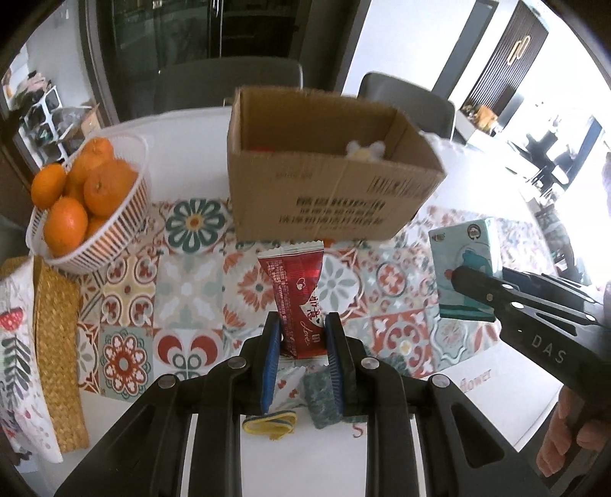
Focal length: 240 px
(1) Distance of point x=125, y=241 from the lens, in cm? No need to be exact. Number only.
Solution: 26
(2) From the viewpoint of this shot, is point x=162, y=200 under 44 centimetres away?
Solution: Yep.
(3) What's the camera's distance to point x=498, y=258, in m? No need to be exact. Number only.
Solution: 0.12
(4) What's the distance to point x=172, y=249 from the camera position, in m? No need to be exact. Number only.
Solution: 0.29
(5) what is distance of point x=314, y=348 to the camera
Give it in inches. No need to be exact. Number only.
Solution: 4
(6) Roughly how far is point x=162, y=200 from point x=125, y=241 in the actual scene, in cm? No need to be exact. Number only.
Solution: 9
